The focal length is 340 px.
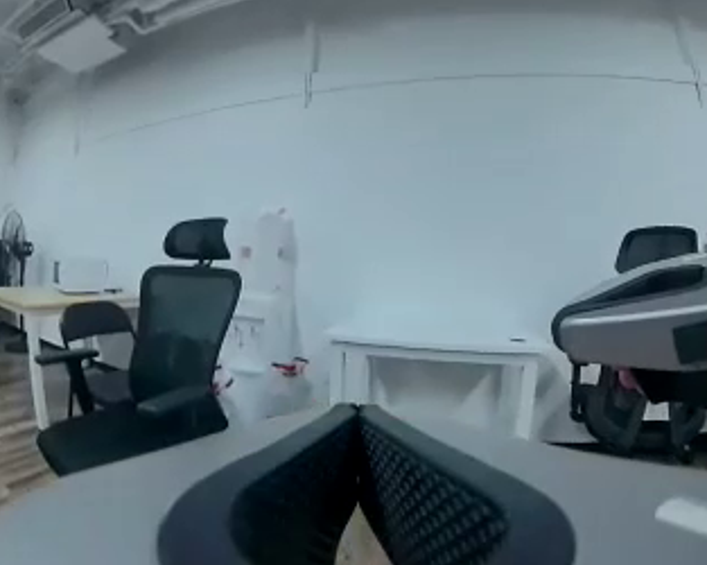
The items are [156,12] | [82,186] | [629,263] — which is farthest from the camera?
[82,186]

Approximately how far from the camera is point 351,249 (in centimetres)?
196.7

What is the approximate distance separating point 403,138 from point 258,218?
952mm

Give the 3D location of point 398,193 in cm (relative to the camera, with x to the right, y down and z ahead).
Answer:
(25.7, -50.5, 187.9)

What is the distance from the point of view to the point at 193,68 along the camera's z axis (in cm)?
226.3

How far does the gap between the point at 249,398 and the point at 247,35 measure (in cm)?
253.4

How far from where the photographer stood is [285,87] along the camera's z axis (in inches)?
80.54

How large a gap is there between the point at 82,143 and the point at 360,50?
2.824m

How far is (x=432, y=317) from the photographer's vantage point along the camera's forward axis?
71.60 inches

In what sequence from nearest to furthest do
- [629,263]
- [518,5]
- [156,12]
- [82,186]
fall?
[629,263] → [518,5] → [156,12] → [82,186]

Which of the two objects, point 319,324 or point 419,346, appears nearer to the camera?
point 419,346

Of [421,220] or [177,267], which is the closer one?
[177,267]

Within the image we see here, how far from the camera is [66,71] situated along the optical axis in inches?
109.39

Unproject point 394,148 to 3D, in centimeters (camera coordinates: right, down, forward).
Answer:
(23.7, -77.8, 187.4)

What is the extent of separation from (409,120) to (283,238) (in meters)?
1.018

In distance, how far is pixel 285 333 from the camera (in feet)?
6.453

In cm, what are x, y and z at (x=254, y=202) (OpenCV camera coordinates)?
(-64.8, -51.7, 212.8)

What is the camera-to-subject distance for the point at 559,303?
1681mm

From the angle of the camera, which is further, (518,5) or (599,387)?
(518,5)

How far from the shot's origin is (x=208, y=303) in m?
1.224

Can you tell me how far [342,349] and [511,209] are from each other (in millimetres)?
1169

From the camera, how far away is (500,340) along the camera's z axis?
4.258 feet

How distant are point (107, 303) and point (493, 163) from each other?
7.530 feet
